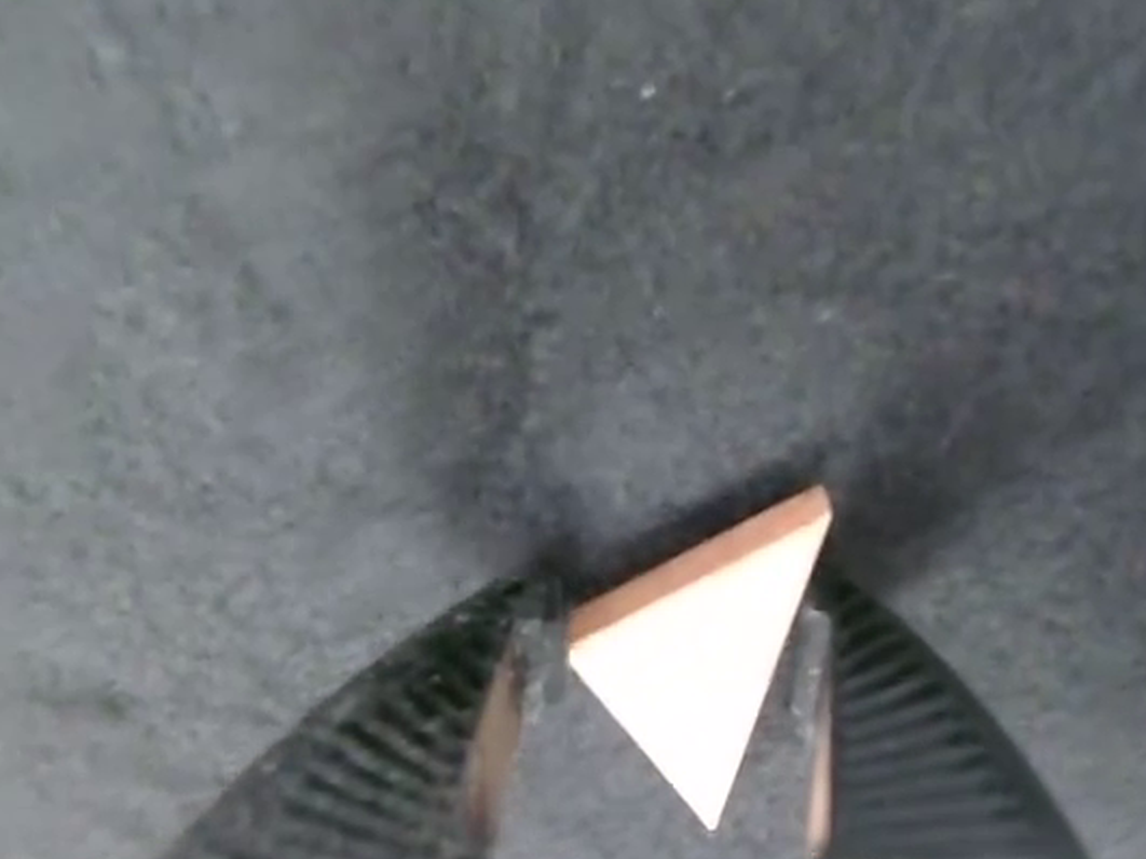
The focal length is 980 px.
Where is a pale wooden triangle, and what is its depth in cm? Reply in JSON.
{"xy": [678, 646], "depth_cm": 11.4}
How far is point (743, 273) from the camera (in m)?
0.10
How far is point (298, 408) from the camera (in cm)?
10.7
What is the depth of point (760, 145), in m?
0.09
